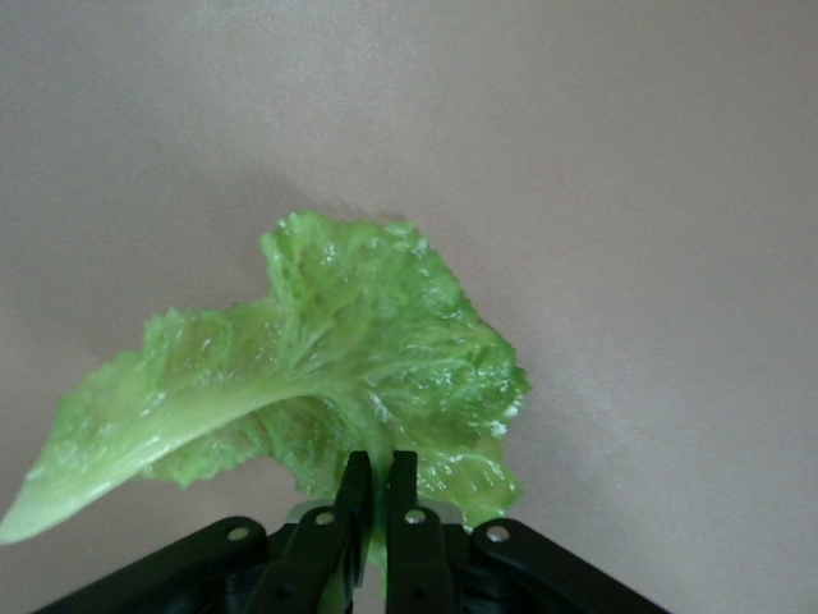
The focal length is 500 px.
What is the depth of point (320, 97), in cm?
17.4
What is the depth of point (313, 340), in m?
0.151
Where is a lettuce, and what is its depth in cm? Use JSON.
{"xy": [367, 352], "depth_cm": 15.6}
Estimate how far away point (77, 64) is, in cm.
16.7
